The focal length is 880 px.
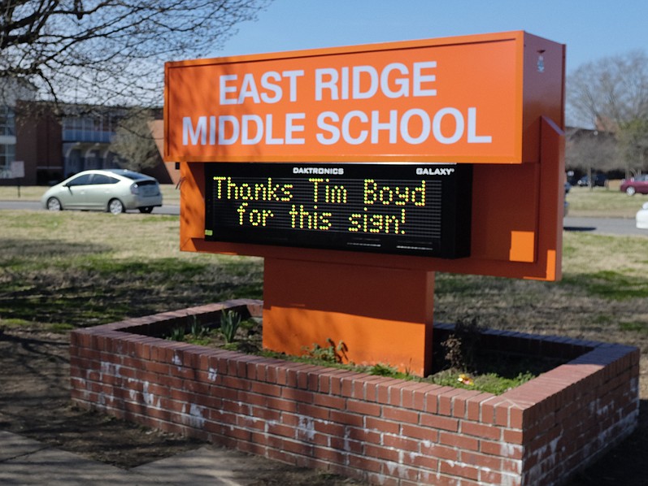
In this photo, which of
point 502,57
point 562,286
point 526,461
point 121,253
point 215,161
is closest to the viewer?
point 526,461

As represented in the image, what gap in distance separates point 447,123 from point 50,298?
25.4 ft

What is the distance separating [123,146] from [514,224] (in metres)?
57.4

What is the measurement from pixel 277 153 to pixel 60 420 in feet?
8.45

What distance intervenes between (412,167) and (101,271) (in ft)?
31.1

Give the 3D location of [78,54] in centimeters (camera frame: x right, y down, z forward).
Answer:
(-294, -226, 1056)

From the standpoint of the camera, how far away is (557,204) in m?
5.78

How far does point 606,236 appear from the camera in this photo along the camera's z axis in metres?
21.3

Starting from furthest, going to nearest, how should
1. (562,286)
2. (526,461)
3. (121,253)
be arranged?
1. (121,253)
2. (562,286)
3. (526,461)

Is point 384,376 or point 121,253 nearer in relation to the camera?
point 384,376

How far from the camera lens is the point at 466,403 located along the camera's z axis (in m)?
4.91

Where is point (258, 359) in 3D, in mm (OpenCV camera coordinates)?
(-442, 783, 5910)

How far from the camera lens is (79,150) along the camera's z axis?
7232cm

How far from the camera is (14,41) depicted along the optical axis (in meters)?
10.1

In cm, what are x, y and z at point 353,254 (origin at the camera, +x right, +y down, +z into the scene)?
(22, 9, 673)

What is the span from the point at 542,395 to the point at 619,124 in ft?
232

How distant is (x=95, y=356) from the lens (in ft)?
22.0

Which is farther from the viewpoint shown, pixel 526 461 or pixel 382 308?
pixel 382 308

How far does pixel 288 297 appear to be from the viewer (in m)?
7.22

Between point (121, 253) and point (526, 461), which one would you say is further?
point (121, 253)

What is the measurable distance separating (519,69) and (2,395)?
4788 millimetres

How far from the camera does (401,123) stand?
20.3ft

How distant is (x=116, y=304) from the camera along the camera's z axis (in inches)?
458
